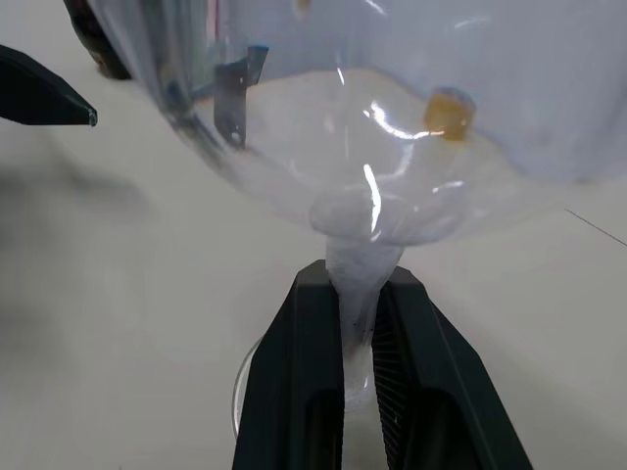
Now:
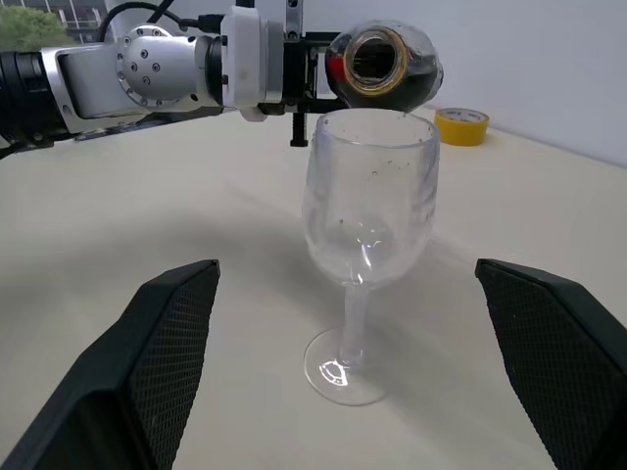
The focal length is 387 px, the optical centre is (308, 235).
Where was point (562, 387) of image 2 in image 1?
on the gripper
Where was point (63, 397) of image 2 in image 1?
on the gripper
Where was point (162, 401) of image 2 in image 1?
on the gripper
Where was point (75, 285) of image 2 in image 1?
out of view
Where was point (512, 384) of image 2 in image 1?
on the gripper
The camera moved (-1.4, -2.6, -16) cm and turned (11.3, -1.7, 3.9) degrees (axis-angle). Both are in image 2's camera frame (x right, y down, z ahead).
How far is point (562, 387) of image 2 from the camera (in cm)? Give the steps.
Same point in image 1: it moves with the camera, so can't triangulate
Depth ~ 6.9 cm
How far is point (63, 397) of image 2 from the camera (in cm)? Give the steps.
Same point in image 1: it moves with the camera, so can't triangulate
Depth ~ 5.5 cm
